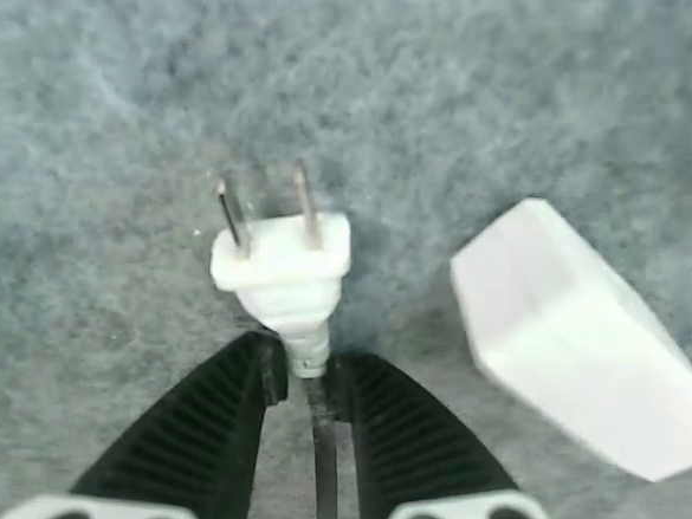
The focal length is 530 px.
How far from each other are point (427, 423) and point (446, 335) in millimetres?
21

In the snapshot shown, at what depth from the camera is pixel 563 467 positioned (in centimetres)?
13.0

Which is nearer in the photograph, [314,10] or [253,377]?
[314,10]

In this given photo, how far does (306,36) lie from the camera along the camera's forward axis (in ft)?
0.26

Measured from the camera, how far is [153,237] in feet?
0.33

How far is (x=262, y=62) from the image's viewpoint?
81 mm

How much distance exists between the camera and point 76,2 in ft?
0.26

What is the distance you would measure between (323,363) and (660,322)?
0.218 feet

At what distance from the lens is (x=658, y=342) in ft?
0.24

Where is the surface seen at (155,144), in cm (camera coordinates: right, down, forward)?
(-3.2, -1.9, 9.1)

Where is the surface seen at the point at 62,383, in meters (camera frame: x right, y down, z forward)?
(-0.068, 0.030, 0.128)

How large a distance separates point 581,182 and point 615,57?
0.02 metres

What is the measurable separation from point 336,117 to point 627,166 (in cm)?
4.7

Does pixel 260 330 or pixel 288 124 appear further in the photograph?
pixel 260 330

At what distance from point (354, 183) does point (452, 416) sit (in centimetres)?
4.5

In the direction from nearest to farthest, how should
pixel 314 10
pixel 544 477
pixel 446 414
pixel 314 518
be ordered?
pixel 314 10 < pixel 446 414 < pixel 544 477 < pixel 314 518

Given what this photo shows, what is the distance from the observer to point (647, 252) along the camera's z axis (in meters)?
0.09

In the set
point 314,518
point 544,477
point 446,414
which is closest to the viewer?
point 446,414

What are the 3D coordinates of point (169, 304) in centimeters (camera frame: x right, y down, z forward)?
(-3.7, 0.9, 11.1)

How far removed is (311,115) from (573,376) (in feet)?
0.18

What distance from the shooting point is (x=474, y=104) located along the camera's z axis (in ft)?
0.27

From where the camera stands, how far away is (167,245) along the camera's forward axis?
0.337 feet

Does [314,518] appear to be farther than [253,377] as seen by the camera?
Yes
